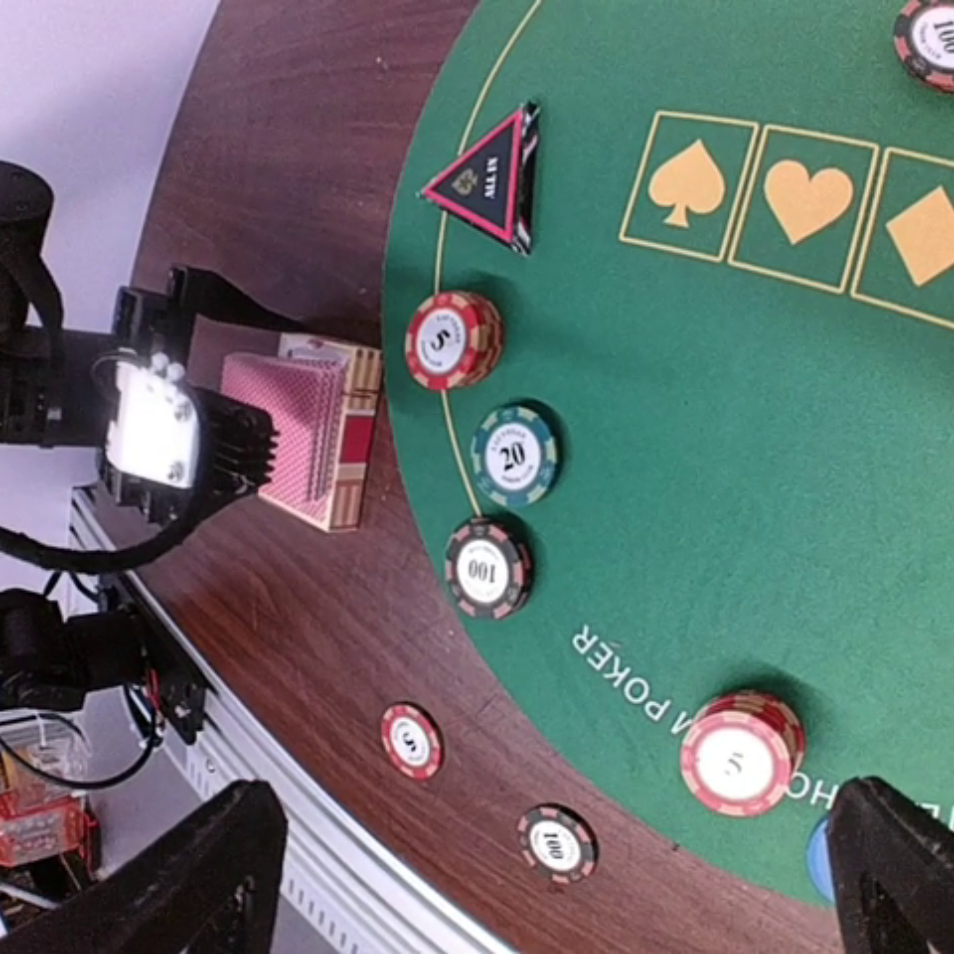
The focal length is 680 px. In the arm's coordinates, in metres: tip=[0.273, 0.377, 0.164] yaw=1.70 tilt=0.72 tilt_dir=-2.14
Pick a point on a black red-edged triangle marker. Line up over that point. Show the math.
Black red-edged triangle marker: at (481, 189)
Going straight down, the gripper lands at: (797, 637)
Error right in the image ≈ -0.119 m
Error up in the image ≈ 0.180 m
Image right, in the arm's axes = (cos(yaw), sin(yaw)) = (cos(1.70), sin(1.70)) = (-0.129, 0.992)
Image up, in the arm's axes = (-sin(yaw), cos(yaw)) = (-0.992, -0.129)
Move = error right × image right + error up × image up = -0.119 × (-0.129, 0.992) + 0.180 × (-0.992, -0.129) = (-0.163, -0.141) m
New position = tip + move = (0.273, 0.377) + (-0.163, -0.141) = (0.110, 0.236) m
Distance to move = √((-0.163)² + (-0.141)²) = 0.216 m
Already lined up (within 0.02 m)? 0.216 ≥ 0.02, so no
